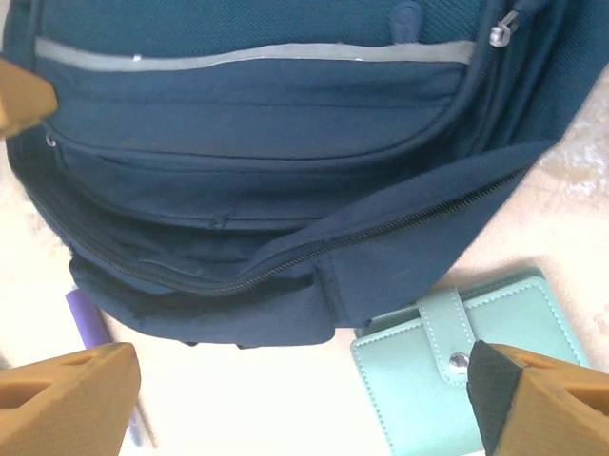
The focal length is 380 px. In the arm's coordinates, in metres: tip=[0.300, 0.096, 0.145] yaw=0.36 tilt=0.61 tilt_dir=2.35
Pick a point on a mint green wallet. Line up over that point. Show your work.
Mint green wallet: pixel (457, 380)
Where the gripper would land: (358, 310)
Gap right in the image ≈ 0.046 m
Gap up in the image ≈ -0.036 m
Image right, in the arm's axes = (cos(yaw), sin(yaw)) = (cos(0.36), sin(0.36)) = (0.936, 0.352)
Image up, in the arm's axes = (-sin(yaw), cos(yaw)) = (-0.352, 0.936)
Move = gap right × image right + gap up × image up = 0.046 × (0.936, 0.352) + (-0.036) × (-0.352, 0.936) = (0.056, -0.018) m
New position = tip + move = (0.300, 0.096) + (0.056, -0.018) = (0.356, 0.078) m
Length of the move = √(0.056² + (-0.018)²) = 0.059 m
Lined up before moving (within 0.02 m)? 0.059 ≥ 0.02, so no
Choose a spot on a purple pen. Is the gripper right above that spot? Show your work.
Purple pen: pixel (88, 317)
Where the gripper would land: (358, 310)
Gap right in the image ≈ -0.200 m
Gap up in the image ≈ -0.019 m
Image right, in the arm's axes = (cos(yaw), sin(yaw)) = (cos(0.36), sin(0.36)) = (0.936, 0.352)
Image up, in the arm's axes = (-sin(yaw), cos(yaw)) = (-0.352, 0.936)
Move = gap right × image right + gap up × image up = -0.200 × (0.936, 0.352) + (-0.019) × (-0.352, 0.936) = (-0.181, -0.088) m
New position = tip + move = (0.300, 0.096) + (-0.181, -0.088) = (0.119, 0.008) m
Length of the move = √((-0.181)² + (-0.088)²) = 0.201 m
Lined up (within 0.02 m)? 0.201 ≥ 0.02, so no
